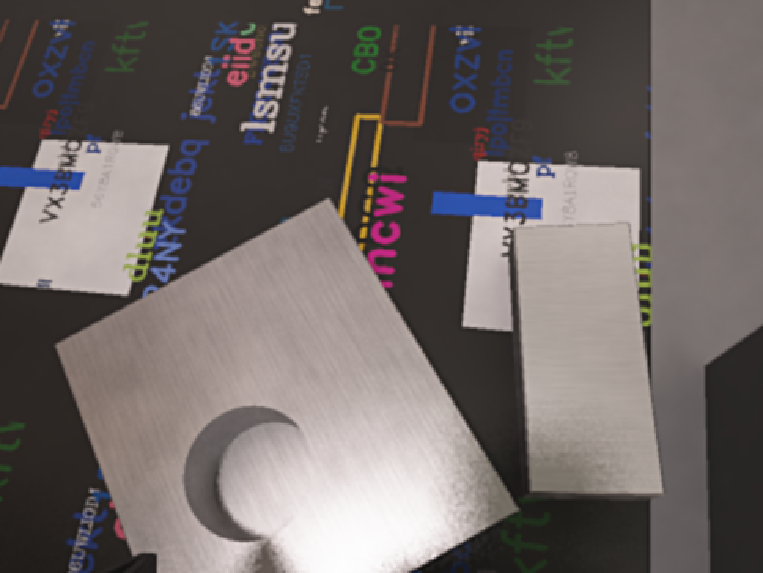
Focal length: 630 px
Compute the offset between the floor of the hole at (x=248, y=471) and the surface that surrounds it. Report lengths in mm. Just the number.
33
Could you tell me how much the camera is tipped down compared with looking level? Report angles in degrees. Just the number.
66
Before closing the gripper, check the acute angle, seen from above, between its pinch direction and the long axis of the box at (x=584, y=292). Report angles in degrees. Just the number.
89
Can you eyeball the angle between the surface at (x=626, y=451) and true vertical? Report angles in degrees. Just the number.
90
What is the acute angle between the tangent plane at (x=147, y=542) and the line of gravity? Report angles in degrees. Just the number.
90
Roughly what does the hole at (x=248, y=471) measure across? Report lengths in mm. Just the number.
49
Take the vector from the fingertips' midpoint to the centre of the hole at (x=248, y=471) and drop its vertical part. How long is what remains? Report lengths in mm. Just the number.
54
